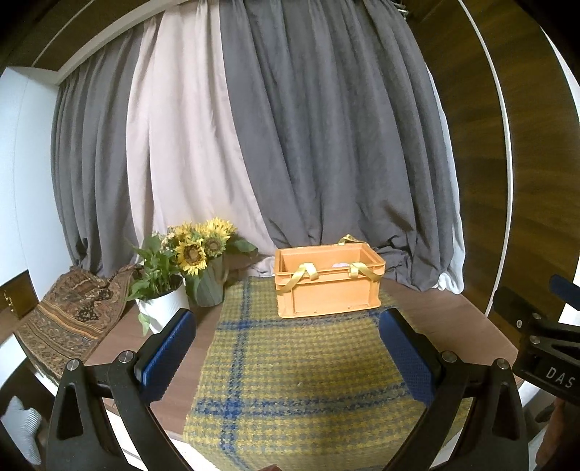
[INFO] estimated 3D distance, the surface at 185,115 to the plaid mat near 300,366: 32.8 in
